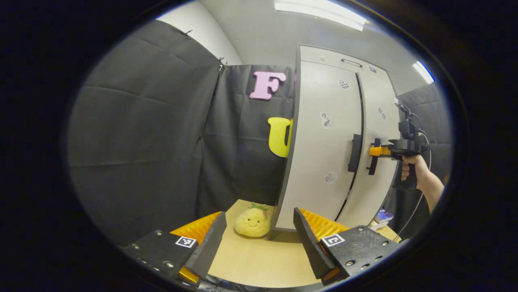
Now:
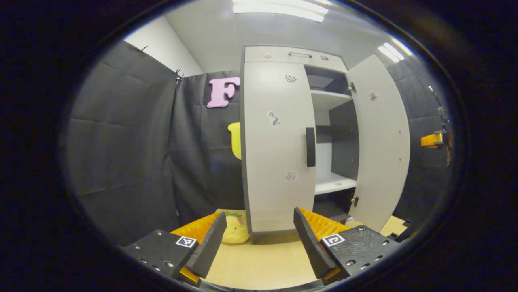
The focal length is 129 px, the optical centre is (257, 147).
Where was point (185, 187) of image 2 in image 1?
[212, 173]
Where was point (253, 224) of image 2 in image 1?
[278, 219]
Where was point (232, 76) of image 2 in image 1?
[277, 71]
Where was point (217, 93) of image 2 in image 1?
[261, 86]
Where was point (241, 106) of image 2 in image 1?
[293, 103]
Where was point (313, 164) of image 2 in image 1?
[355, 170]
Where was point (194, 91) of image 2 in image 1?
[238, 80]
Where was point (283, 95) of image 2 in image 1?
[336, 99]
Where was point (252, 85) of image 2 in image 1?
[308, 84]
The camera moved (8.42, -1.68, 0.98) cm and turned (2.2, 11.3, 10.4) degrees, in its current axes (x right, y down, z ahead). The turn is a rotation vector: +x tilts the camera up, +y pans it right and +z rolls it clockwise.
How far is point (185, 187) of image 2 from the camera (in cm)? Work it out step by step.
Match in image 1: (212, 173)
Lens distortion: too large to triangulate
Depth by eye ≈ 93.7 cm
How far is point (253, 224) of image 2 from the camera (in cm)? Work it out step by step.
Match in image 1: (278, 219)
Lens distortion: too large to triangulate
Depth by eye ≈ 48.4 cm
